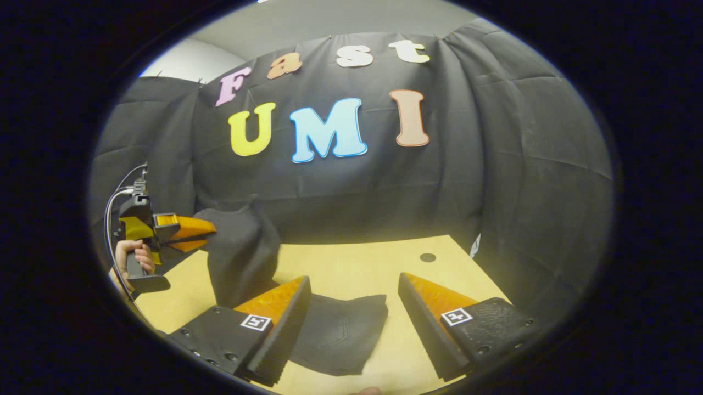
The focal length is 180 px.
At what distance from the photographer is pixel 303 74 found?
25.99 inches

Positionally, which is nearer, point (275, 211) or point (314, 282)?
point (314, 282)

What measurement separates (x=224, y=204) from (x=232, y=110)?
2.146ft

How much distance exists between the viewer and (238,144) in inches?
30.12

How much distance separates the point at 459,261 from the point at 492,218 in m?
0.361

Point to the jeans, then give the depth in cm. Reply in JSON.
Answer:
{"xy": [340, 334], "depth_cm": 23.1}

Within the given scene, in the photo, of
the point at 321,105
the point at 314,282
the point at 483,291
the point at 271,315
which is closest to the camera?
the point at 271,315

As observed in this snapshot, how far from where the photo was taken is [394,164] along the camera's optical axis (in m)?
0.712

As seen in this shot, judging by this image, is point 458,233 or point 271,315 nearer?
point 271,315

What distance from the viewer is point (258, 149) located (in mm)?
759

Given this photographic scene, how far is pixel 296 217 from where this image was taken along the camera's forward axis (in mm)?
802

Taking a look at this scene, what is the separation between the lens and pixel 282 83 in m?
0.680

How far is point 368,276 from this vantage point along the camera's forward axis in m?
0.455

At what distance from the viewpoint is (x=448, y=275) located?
0.393m

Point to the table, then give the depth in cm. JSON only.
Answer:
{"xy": [351, 263], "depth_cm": 52.8}

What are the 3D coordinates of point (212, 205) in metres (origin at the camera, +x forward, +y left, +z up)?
(0.857, 0.889, -0.025)

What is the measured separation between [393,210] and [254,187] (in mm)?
694

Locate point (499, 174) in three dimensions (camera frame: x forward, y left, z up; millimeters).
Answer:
(536, -618, 132)

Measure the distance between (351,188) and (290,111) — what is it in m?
0.525
